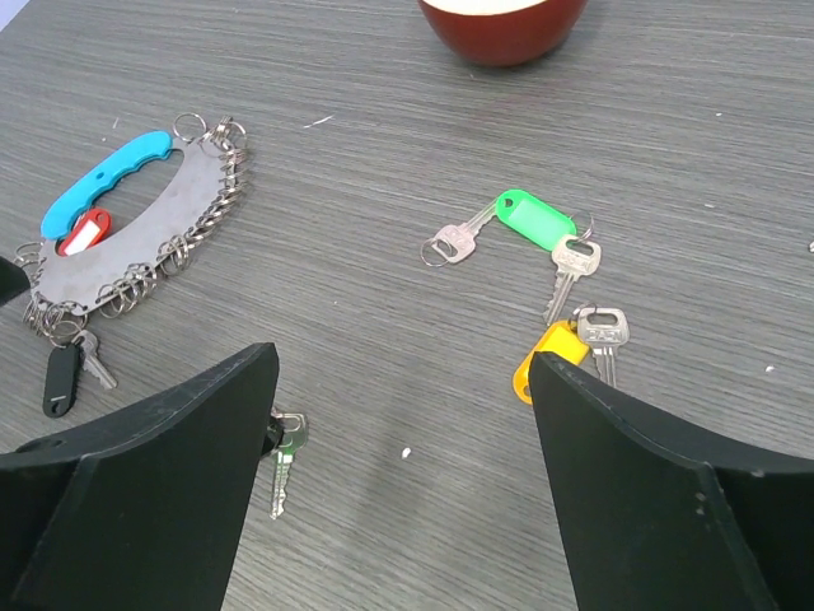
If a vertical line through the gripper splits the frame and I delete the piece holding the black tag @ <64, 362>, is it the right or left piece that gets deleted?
left

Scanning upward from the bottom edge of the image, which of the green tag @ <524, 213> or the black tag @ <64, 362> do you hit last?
the green tag

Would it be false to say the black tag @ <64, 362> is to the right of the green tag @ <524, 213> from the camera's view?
yes

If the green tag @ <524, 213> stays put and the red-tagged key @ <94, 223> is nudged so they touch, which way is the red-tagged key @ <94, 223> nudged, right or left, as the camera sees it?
right

